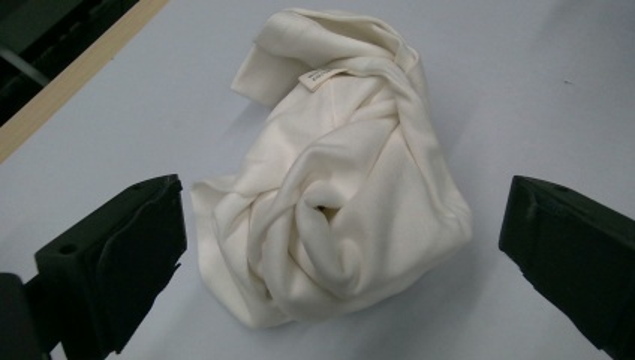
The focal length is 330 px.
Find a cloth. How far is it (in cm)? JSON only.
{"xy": [337, 180], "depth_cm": 13.5}
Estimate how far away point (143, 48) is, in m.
0.32
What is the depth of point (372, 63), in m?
0.16
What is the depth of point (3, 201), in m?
0.27
